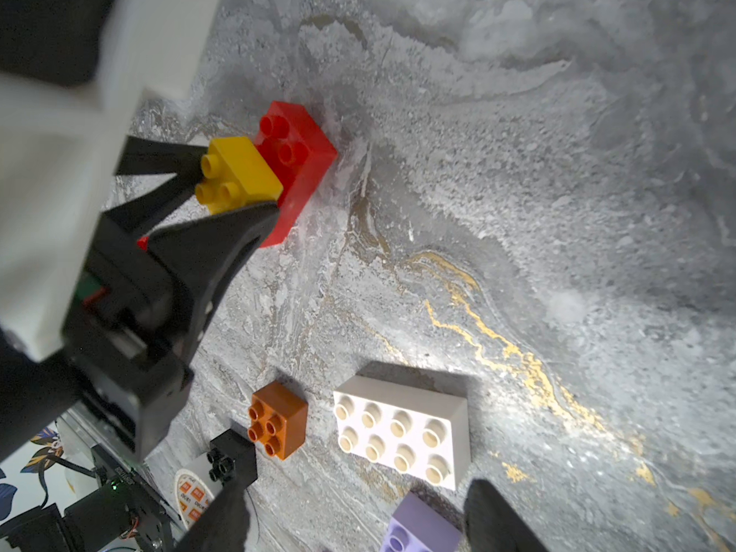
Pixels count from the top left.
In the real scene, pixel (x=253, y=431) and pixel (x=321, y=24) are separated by 215 millimeters, point to point.
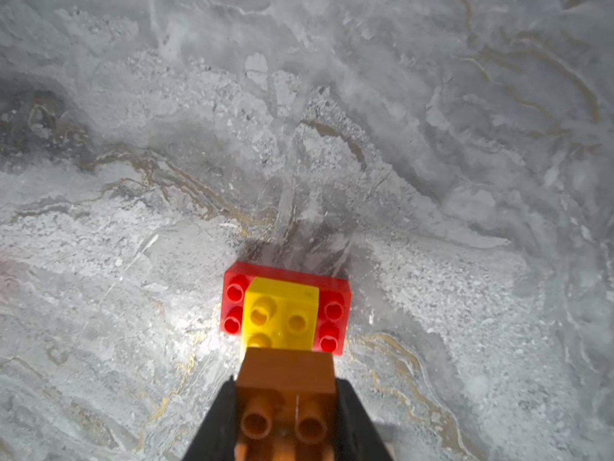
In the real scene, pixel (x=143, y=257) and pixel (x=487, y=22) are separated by 208 millimeters, point to point.
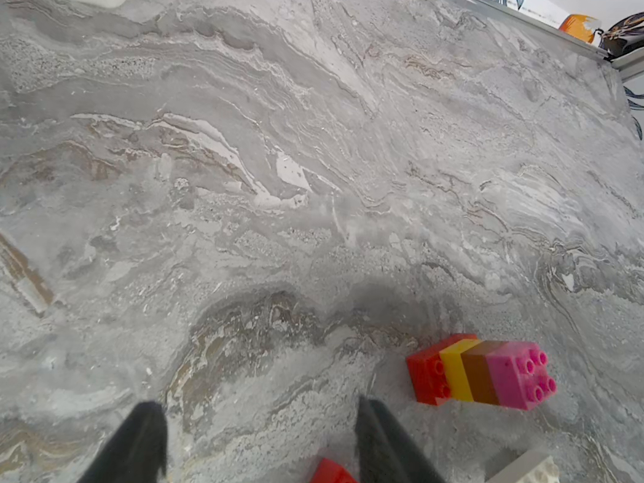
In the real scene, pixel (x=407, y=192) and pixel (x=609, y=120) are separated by 467 millimeters, point to point.
